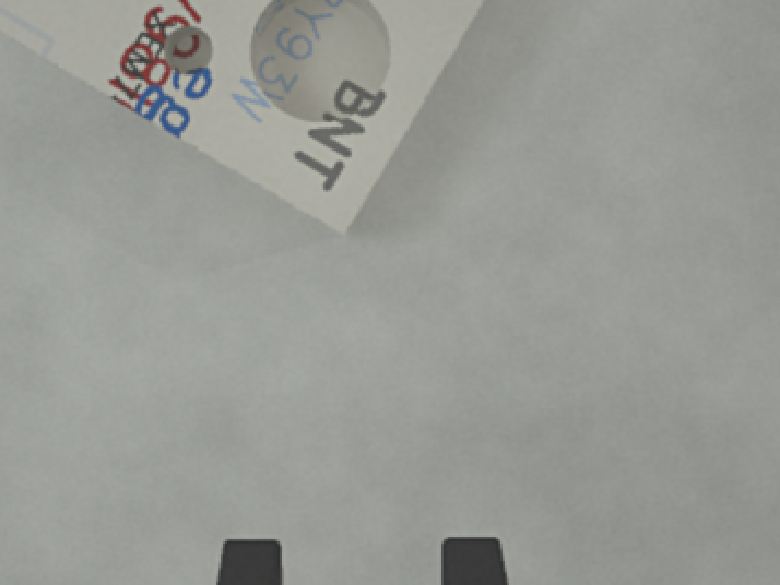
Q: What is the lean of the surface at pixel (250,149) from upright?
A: 90°
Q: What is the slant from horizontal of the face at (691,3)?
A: 0°
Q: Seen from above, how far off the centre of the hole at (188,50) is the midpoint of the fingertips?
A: 9 cm
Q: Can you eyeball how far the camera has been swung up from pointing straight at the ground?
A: 5°
